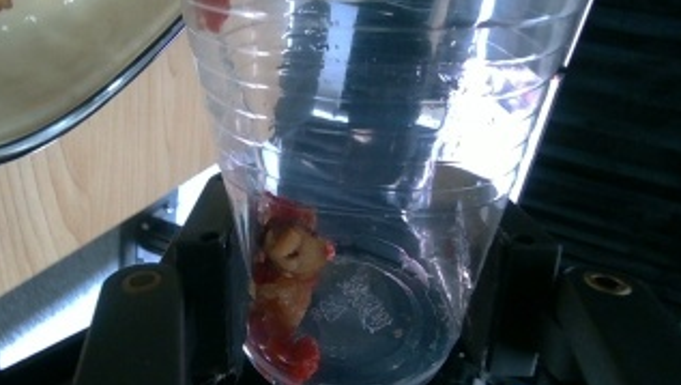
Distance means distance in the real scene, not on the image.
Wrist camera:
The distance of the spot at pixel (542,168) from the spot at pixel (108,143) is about 2091 millimeters.
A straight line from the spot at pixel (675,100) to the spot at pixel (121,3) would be 2251 millimeters long.
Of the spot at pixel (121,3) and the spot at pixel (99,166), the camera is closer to the spot at pixel (121,3).
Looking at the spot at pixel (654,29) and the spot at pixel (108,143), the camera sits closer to the spot at pixel (108,143).
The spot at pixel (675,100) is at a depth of 1903 millimeters.
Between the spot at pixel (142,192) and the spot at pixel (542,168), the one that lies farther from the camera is the spot at pixel (542,168).
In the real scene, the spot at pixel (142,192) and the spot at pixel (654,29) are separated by 2082 millimeters, point to point.
